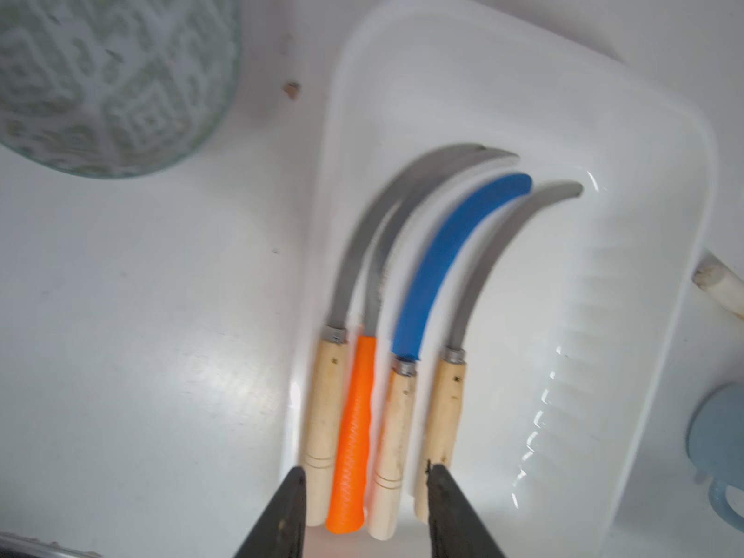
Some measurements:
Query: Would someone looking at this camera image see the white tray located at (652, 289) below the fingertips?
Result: No.
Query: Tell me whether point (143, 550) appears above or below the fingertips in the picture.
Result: Below.
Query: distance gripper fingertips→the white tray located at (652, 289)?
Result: Roughly 251 millimeters.
